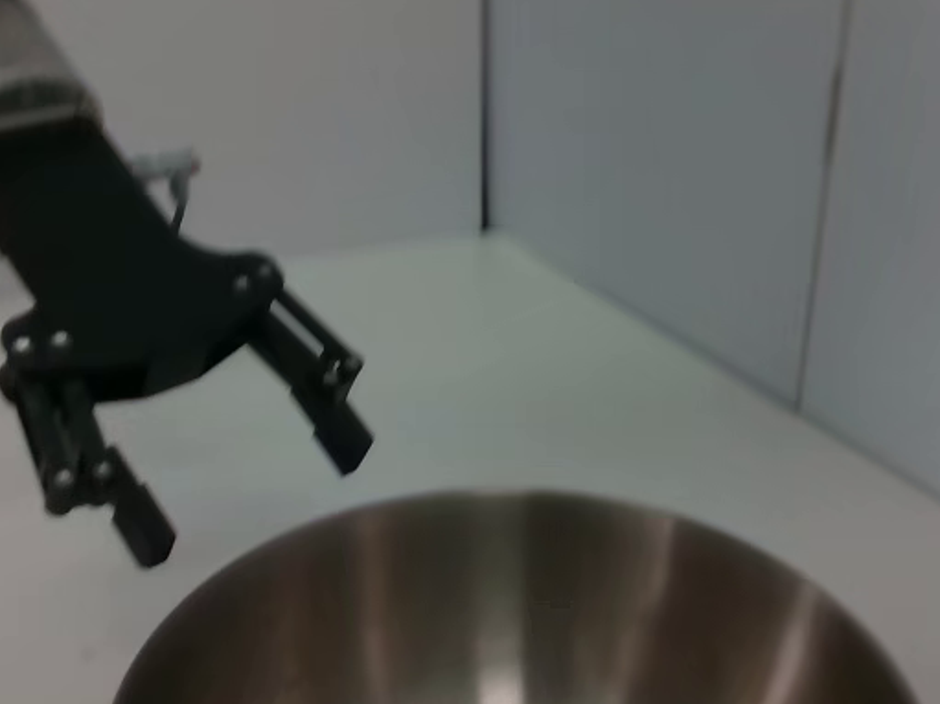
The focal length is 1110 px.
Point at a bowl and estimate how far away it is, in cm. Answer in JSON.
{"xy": [622, 620], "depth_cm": 41.1}
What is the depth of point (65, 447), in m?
0.297
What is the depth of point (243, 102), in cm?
82.1
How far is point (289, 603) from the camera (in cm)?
39.7
